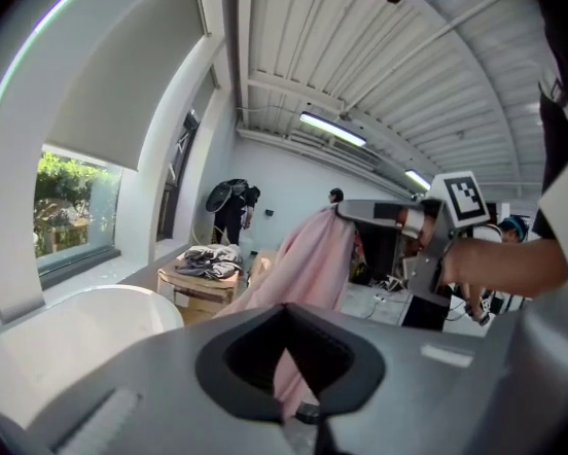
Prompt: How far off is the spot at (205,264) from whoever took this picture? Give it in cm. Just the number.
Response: 93.0

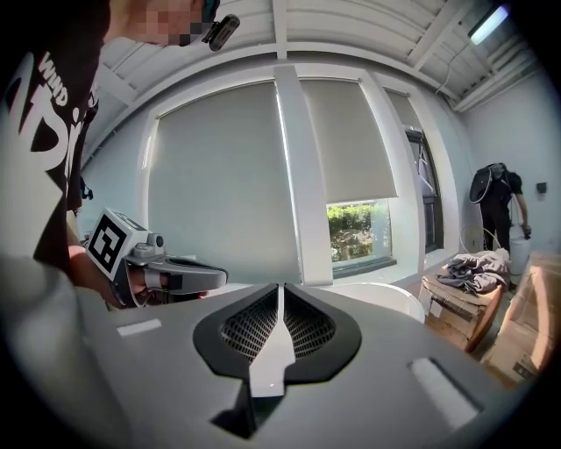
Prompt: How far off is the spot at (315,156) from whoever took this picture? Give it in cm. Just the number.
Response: 86.0

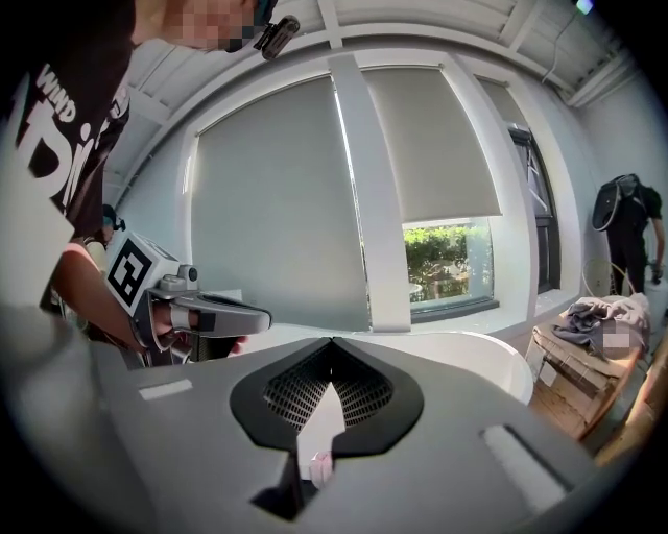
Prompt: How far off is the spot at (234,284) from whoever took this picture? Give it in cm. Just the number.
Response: 111.1

